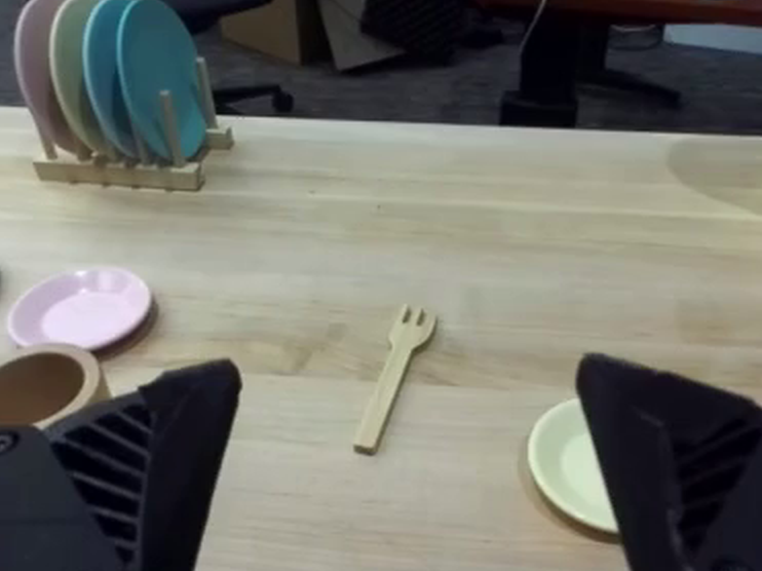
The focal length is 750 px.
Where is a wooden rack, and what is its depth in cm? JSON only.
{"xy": [99, 167], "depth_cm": 55.5}
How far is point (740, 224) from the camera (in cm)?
52.3
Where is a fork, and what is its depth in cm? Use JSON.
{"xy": [415, 321], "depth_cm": 43.3}
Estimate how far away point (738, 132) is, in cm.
259.2
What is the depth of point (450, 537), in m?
0.329
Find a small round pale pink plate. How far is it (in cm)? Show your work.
Pixel: (87, 307)
Edge pixels: (13, 308), (148, 308)
Size in the image = 148 − 13 = 135 px
True size ≈ 7.9 cm
Distance from the camera = focal length × true size / size in the image = 750 × 7.9 / 135 = 43.9 cm
